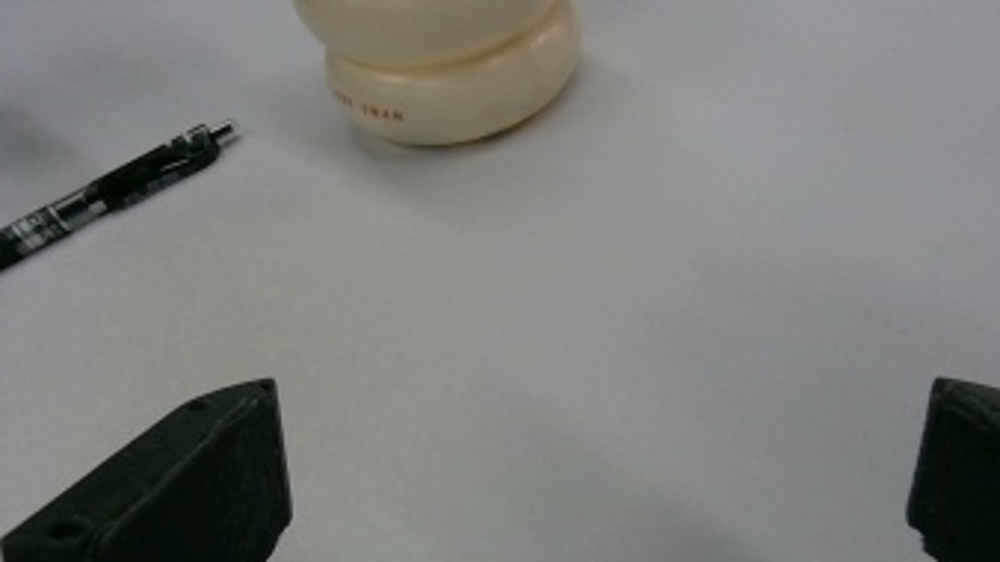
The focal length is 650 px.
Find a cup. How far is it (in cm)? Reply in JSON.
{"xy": [445, 69], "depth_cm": 21.7}
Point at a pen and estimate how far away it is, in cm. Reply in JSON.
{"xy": [57, 214], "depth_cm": 24.6}
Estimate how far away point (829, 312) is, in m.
0.176
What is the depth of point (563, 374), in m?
0.177
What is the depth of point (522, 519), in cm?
15.3
